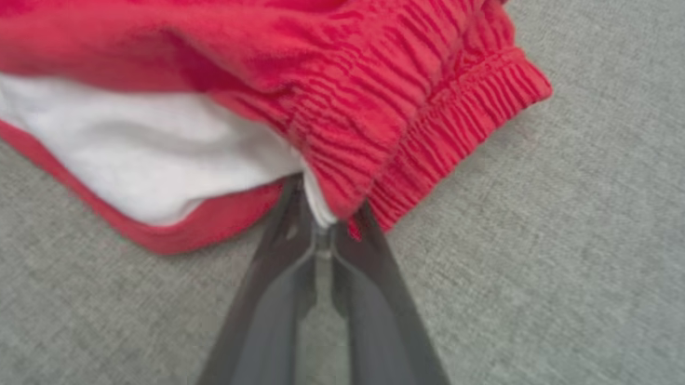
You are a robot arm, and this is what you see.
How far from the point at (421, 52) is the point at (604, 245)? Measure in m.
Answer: approx. 0.076 metres
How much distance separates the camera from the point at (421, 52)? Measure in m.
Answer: approx. 0.087 metres
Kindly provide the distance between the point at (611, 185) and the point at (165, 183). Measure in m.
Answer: approx. 0.120 metres
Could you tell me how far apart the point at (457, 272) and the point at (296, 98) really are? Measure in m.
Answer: approx. 0.060 metres
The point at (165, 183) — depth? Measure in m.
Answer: approx. 0.097 metres
